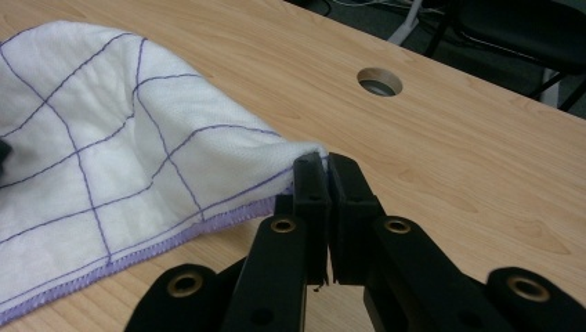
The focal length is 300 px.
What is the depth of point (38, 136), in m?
0.211
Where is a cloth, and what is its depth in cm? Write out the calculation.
Location: (145, 163)
Opposite edges: (73, 22), (167, 250)
Size in the image = √((167 - 73)² + (250 - 22)²) = 247 px
Physical size ≈ 16.3 cm
Depth = focal length · physical size / size in the image = 300 · 16.3 / 247 = 19.8 cm
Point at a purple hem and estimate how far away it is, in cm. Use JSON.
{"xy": [261, 208], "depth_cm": 14.5}
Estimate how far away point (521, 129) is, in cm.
30.0
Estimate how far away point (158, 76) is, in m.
0.183
